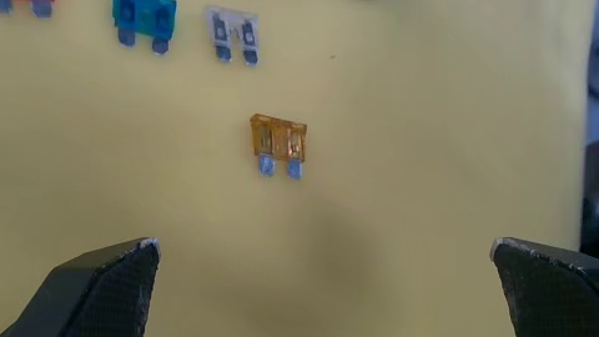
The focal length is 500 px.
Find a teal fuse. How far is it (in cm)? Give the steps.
Pixel: (142, 11)
Endpoints: (113, 12), (173, 30)
Span in pixels = √((173 - 113)² + (30 - 12)²) = 63 px
Real span ≈ 1.8 cm
Distance from the camera = focal length · real span / span in pixels = 500 · 1.8 / 63 = 14.3 cm
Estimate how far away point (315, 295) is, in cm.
13.8
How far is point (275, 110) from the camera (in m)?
0.160
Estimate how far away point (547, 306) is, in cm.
8.4
